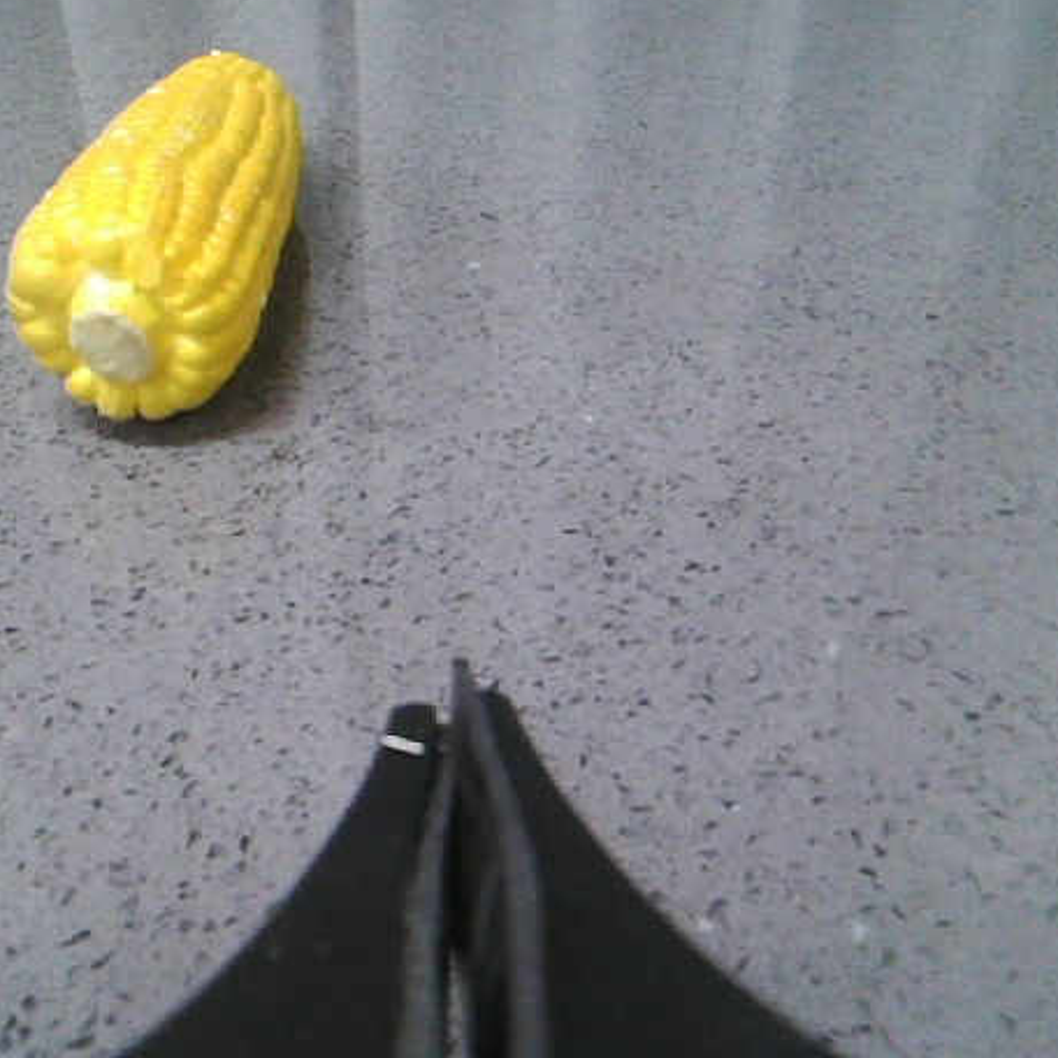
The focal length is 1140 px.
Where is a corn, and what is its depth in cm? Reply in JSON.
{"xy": [168, 233], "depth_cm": 22.6}
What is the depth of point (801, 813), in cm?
16.7
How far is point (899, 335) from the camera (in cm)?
28.4
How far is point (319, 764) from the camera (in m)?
0.174
